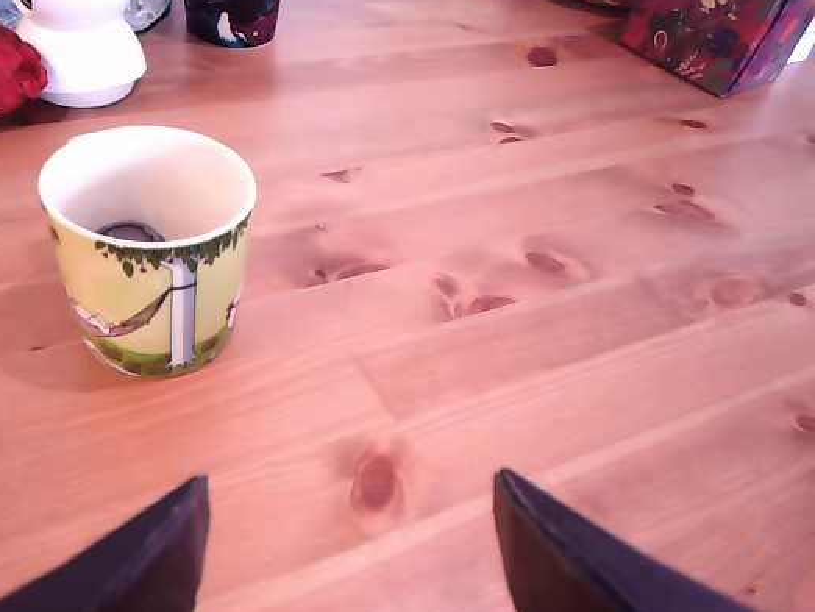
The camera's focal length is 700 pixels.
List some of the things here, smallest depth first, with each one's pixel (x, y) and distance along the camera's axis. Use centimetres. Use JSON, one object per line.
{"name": "dark round object", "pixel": [117, 230], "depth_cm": 31.7}
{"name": "yellow cup", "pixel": [150, 227], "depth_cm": 32.9}

